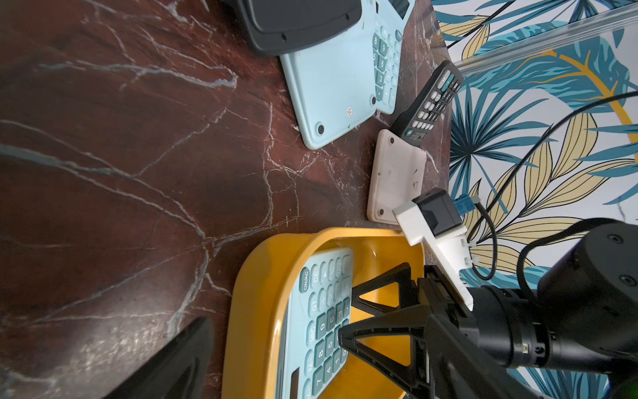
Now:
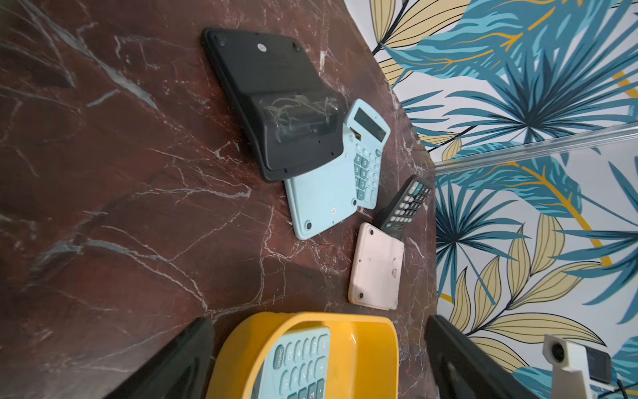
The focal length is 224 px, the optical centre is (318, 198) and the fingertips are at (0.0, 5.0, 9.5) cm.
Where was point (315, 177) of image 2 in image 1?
[324, 60]
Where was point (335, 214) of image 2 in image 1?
[350, 116]
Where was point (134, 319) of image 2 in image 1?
[102, 255]
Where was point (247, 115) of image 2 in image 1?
out of view
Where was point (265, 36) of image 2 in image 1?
out of view
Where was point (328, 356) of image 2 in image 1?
[352, 276]
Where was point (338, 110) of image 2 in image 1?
out of view
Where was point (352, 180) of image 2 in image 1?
[371, 68]
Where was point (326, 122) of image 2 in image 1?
out of view
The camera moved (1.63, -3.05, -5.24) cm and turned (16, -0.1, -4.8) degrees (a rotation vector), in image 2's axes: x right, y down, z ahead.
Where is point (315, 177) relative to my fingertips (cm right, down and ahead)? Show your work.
Match in image 1: (324, 60)
Lens distortion: small, but non-square pixels can throw off triangulation
Estimated depth ≈ 26.2 cm
Right of the camera ≈ -0.4 cm
Down from the camera ≈ -2.3 cm
Offset = (right, down, depth) - fingertips = (-0.4, -2.3, 26.2) - (0.0, 5.0, 9.5) = (-0.4, -7.3, 16.7) cm
If I closed now, would that point be between the fingertips? no
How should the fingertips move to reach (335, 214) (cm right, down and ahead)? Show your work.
Match in image 1: (350, 116)
Lens distortion: small, but non-square pixels can throw off triangulation
Estimated depth ≈ 30.3 cm
Right of the camera ≈ 2.3 cm
Down from the camera ≈ 2.0 cm
Offset = (right, down, depth) - fingertips = (2.3, 2.0, 30.3) - (0.0, 5.0, 9.5) = (2.3, -3.0, 20.8) cm
If I closed now, would that point be between the fingertips? no
